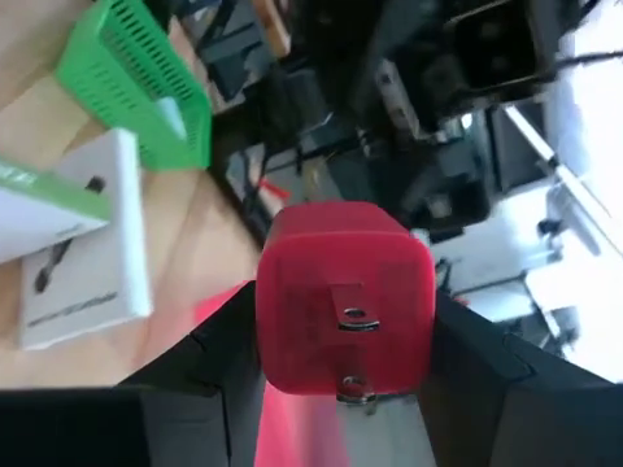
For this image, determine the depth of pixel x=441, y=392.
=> 80 mm.
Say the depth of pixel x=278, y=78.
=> 487 mm.
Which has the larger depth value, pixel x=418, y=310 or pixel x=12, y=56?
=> Pixel x=12, y=56.
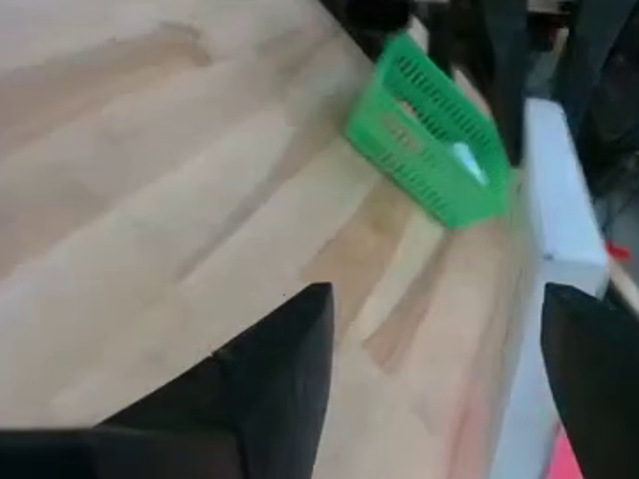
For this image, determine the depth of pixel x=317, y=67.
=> 469 mm.
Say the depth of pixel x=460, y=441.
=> 355 mm.
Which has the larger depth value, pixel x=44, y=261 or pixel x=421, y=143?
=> Pixel x=421, y=143.
